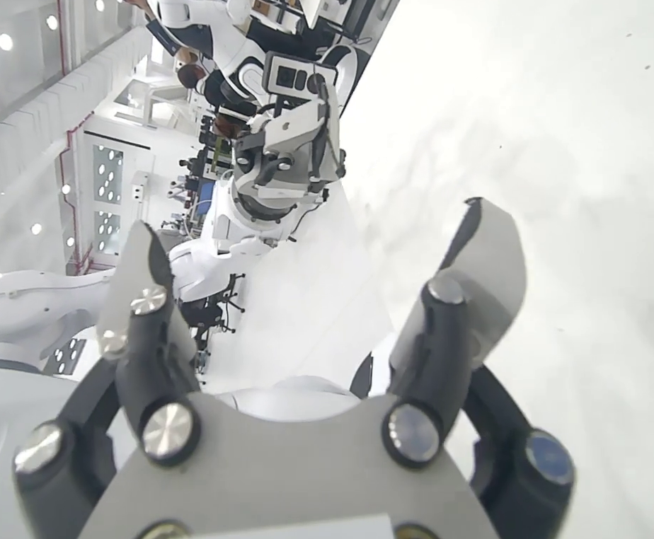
1. Any idea how far the spot at (609,6) is from the spot at (366,80)? Measure in millimeters.
I get 364 millimeters.
2. Estimate the real-world distance between the spot at (148,351) and the spot at (24,153). Measure in millimeters.
approx 5396 millimeters
3. Estimate how far from the lens the spot at (366,80) is. Measure in millimeters.
Its depth is about 487 millimeters.
